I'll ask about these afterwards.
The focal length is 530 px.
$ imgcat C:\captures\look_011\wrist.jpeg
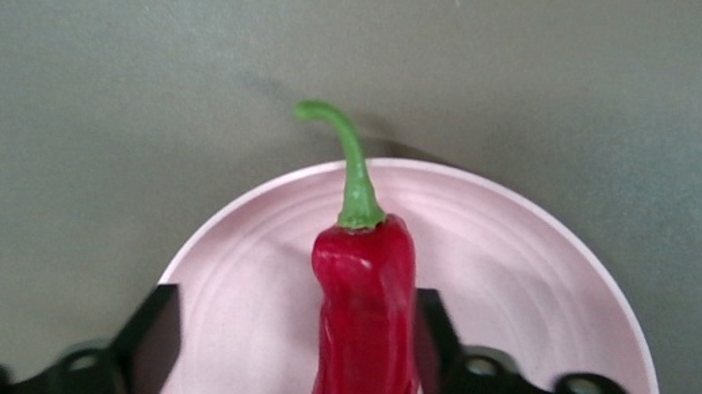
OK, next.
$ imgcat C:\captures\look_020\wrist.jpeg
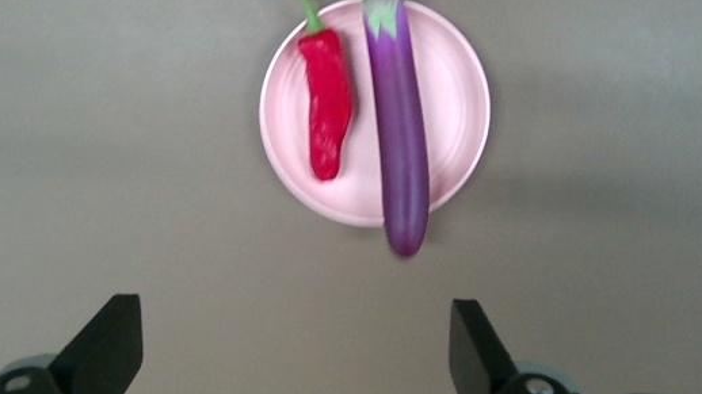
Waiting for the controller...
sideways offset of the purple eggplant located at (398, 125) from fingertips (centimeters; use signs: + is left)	-6.5
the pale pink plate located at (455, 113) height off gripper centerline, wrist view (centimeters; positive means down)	-5.1
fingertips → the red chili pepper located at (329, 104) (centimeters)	29.1
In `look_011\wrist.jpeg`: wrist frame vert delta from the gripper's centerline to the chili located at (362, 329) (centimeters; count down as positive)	+0.5
